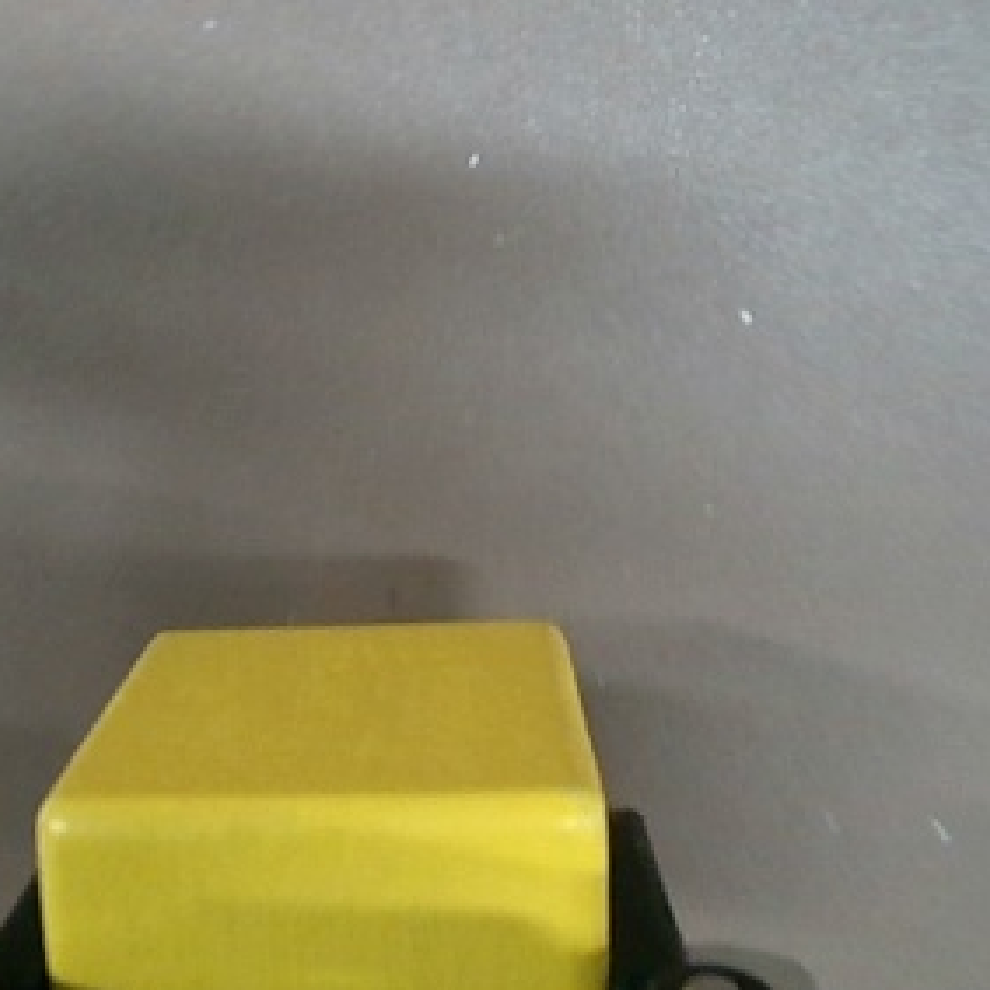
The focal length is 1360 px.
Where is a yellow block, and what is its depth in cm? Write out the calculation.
Position in the image: (323, 844)
Endpoints: (47, 927), (603, 927)
Size in pixels = 603 − 47 = 556 px
Physical size ≈ 4.8 cm
Depth = focal length × physical size / size in pixels = 1360 × 4.8 / 556 = 11.7 cm
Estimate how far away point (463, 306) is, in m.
0.193
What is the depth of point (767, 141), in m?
0.189
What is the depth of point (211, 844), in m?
0.116
